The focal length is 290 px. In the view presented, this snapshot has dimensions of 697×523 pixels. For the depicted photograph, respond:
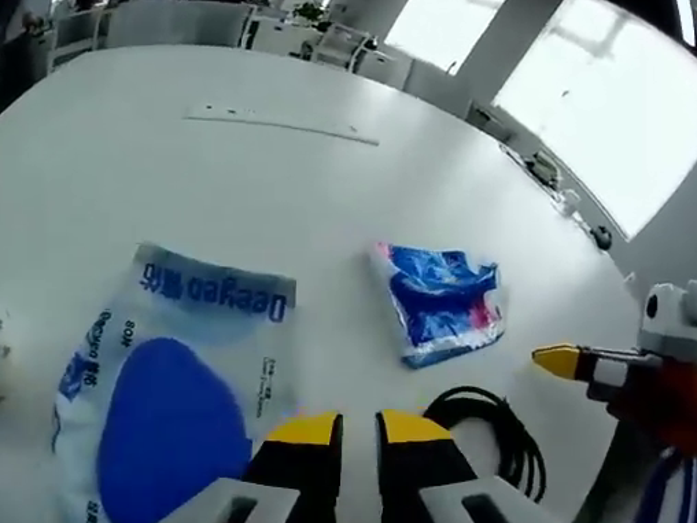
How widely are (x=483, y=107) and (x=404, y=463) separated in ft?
9.99

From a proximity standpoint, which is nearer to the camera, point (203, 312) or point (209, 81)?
point (203, 312)

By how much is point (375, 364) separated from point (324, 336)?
0.04m

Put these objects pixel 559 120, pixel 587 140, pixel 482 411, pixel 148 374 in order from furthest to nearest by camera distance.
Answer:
pixel 559 120
pixel 587 140
pixel 482 411
pixel 148 374

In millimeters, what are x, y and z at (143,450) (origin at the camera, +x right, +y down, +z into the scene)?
(-96, 83, 86)

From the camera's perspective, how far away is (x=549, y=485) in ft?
0.49

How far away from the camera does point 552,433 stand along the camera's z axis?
19.1 cm

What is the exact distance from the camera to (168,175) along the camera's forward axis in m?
0.22

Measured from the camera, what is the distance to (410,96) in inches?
38.22

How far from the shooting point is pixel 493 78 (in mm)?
2175

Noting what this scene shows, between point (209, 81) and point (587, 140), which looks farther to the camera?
point (587, 140)

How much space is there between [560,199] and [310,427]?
157.5cm

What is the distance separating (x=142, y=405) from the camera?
3.90 inches

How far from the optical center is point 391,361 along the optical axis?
7.28 inches

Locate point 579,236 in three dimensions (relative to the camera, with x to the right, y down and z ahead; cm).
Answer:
(86.9, -11.6, 83.9)

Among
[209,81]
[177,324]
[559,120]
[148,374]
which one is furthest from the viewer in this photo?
[559,120]

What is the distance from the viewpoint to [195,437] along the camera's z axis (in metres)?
0.10

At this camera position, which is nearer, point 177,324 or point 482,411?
point 177,324

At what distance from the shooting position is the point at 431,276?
0.768 ft

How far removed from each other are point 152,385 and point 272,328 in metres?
0.07

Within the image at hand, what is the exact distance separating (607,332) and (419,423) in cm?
61.4

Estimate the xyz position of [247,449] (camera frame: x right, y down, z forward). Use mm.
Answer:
(-50, 88, 111)

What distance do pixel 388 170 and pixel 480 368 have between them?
0.914 feet
